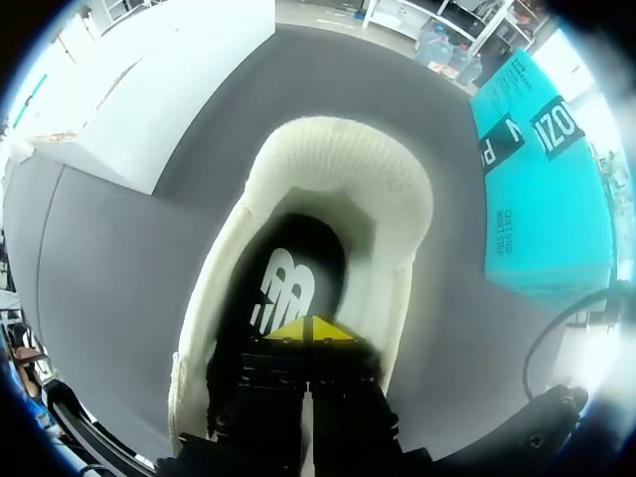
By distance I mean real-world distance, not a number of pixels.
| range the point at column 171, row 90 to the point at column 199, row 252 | 16 cm |
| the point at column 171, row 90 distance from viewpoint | 13 cm |
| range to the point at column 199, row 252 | 14 cm |
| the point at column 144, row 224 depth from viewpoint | 14 cm |
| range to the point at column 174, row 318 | 13 cm |
